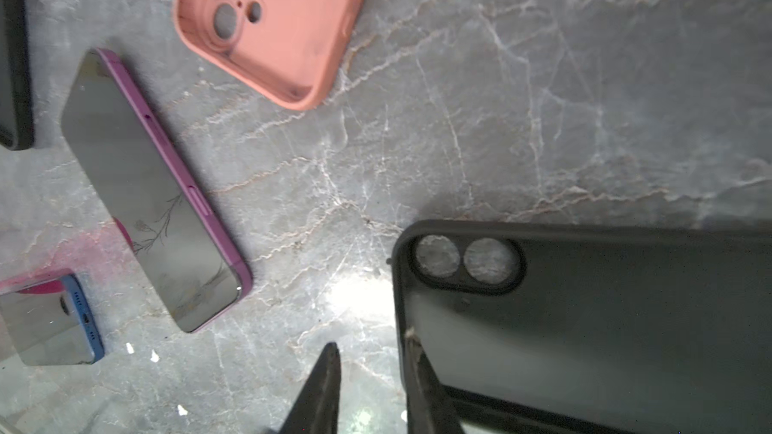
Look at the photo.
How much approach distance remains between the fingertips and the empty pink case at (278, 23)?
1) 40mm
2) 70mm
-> 2) 70mm
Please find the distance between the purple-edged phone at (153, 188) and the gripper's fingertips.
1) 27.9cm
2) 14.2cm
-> 2) 14.2cm
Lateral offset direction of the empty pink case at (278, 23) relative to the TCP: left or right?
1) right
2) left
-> 2) left
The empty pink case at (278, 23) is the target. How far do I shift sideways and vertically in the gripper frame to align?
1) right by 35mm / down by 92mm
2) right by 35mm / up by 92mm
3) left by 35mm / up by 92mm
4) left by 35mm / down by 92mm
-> 3) left by 35mm / up by 92mm
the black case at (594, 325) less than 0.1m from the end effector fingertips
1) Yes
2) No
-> 1) Yes
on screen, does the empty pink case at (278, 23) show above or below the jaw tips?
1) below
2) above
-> 2) above
